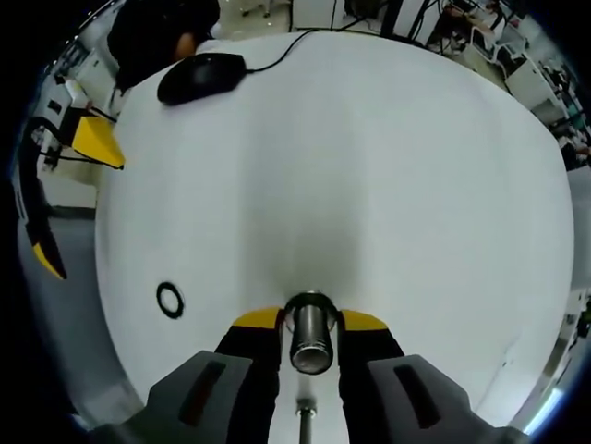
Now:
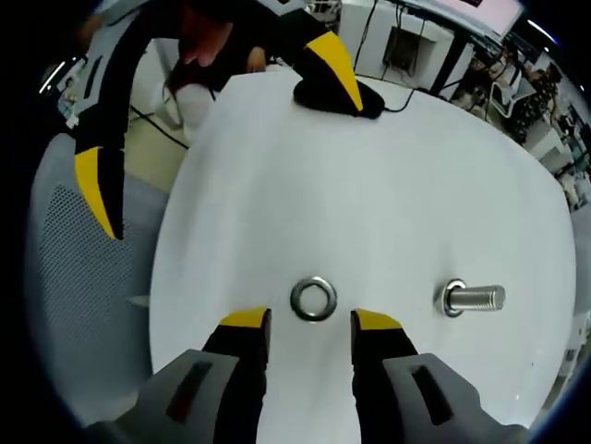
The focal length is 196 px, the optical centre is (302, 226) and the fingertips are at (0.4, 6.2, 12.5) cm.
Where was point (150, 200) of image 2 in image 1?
[79, 232]
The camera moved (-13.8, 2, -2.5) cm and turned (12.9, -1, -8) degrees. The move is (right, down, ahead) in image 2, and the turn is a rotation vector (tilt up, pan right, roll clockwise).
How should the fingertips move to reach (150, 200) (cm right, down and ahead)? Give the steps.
Same point in image 1: (79, 232)
Lens distortion: too large to triangulate
Depth ≈ 16.1 cm
Right of the camera ≈ -16.2 cm
Down from the camera ≈ -2.8 cm
From the fingertips = (right, down, depth) − fingertips = (-16.2, -2.8, 16.1) − (0.4, 6.2, 12.5) = (-16.6, -9.0, 3.6) cm
Would the fingertips close on that exact spot? no
